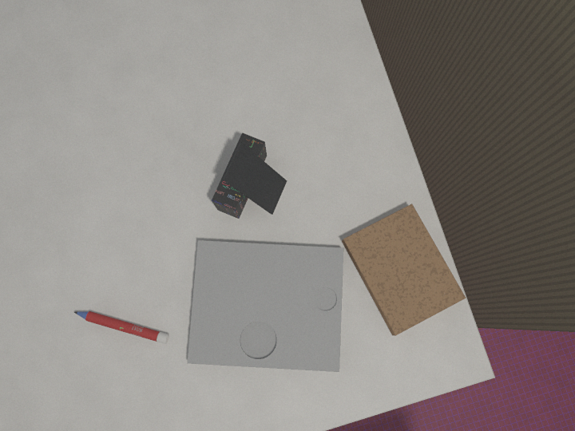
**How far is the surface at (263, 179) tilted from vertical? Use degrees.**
32

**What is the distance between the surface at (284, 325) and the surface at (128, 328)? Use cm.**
21.6

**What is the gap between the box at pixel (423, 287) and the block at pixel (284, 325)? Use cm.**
0.5

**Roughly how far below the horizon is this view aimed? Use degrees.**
79

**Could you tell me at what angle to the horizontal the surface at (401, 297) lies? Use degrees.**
0

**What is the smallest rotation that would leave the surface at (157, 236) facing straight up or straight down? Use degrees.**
0

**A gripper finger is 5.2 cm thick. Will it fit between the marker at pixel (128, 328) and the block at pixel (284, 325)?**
Nope.

